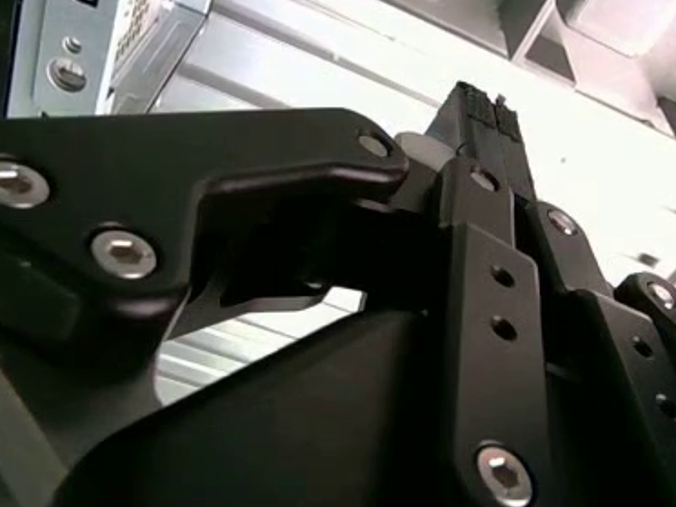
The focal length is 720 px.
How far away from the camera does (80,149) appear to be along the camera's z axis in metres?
0.089

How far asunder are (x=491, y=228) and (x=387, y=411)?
1.82 inches

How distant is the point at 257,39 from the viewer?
1.199ft

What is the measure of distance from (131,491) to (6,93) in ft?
0.556

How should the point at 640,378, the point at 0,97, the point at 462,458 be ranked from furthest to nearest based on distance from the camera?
the point at 0,97, the point at 640,378, the point at 462,458

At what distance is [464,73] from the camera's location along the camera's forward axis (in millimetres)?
366

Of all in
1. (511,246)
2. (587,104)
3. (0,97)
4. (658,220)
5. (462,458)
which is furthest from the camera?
(658,220)

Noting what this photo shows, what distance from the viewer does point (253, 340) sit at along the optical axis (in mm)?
482

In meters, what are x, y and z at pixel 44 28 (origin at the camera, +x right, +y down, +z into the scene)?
(-0.072, -0.055, 0.186)

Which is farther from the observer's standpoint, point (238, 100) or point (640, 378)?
point (238, 100)

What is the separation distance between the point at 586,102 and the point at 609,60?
28mm

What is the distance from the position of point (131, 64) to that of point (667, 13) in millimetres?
197

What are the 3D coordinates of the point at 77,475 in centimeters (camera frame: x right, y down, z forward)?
(-2.2, 1.9, 6.3)

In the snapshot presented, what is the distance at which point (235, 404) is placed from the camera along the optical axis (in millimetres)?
72

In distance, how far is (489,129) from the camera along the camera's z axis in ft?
0.513

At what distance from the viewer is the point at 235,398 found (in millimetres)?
73

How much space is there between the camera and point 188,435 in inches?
2.64

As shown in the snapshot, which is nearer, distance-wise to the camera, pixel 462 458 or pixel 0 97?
pixel 462 458

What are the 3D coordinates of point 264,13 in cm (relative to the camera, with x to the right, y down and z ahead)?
(-3.5, -11.6, 35.7)

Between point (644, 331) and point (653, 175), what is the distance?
322 mm

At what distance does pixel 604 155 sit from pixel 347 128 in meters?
0.307

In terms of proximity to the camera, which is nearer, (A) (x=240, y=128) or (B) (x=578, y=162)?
(A) (x=240, y=128)

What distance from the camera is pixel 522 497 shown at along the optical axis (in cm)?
6.8
